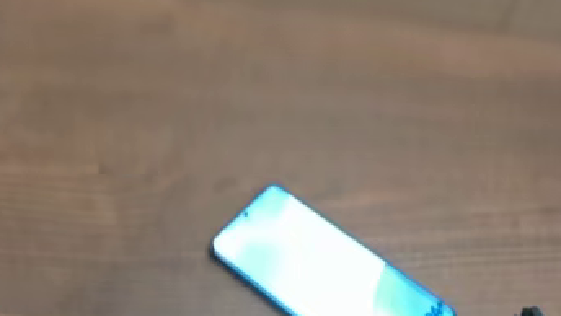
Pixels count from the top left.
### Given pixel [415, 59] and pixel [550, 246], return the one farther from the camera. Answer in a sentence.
Pixel [415, 59] lies farther out.

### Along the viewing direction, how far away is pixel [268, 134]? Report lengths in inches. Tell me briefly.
Around 17.4 inches.

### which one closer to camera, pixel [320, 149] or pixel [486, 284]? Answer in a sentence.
It looks like pixel [486, 284] is nearer.

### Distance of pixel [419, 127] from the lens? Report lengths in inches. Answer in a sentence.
It's 18.8 inches away.

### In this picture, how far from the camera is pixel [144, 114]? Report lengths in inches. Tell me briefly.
Estimated at 17.1 inches.

